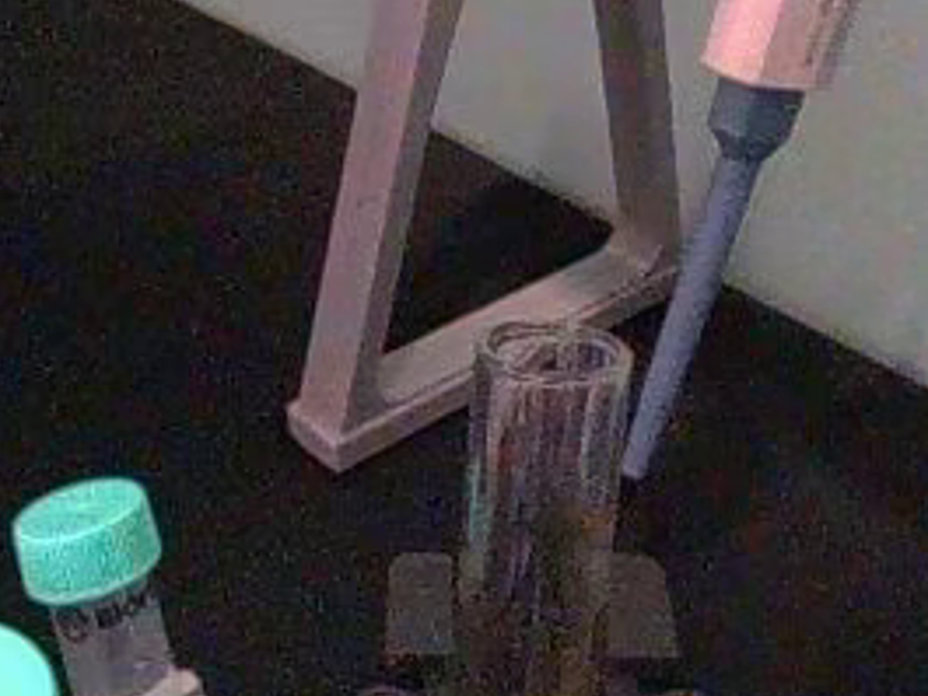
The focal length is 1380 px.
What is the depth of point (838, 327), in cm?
48.5
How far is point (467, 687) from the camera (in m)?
0.143
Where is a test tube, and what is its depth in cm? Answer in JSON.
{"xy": [551, 666], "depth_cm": 14.2}
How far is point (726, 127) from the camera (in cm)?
28.0
